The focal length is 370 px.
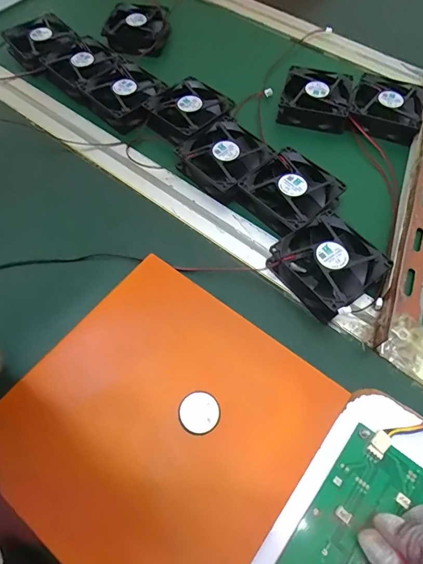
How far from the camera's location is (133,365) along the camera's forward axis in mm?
290

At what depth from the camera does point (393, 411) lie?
0.901 ft

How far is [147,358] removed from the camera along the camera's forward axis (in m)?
0.291

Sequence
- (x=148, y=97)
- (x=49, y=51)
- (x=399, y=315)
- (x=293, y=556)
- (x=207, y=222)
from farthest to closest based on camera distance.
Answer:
(x=49, y=51) → (x=148, y=97) → (x=207, y=222) → (x=399, y=315) → (x=293, y=556)

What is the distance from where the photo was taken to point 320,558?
23.3 cm

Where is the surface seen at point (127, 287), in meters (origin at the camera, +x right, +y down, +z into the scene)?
(-0.071, 0.005, 0.313)

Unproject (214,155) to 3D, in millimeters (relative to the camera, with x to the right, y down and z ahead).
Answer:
(3, -133, 391)

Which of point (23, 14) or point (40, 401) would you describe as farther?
point (23, 14)

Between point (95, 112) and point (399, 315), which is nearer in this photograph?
point (399, 315)

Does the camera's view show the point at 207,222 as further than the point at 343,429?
Yes

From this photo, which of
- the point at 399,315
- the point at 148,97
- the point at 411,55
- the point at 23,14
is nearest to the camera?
the point at 399,315

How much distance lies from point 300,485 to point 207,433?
0.232 ft

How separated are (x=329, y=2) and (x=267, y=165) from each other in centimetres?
53.2

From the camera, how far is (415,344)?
12.18 inches

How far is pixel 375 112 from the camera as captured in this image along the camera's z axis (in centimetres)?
43.8

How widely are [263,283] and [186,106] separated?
0.228 m

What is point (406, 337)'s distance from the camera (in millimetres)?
309

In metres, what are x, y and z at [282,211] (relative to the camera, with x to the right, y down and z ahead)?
(0.071, -0.070, 0.369)

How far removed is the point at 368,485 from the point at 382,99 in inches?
15.78

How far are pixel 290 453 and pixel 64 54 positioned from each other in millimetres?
539

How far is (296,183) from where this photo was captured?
375 mm

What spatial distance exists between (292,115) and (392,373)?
0.307m

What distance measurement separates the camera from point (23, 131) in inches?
16.70
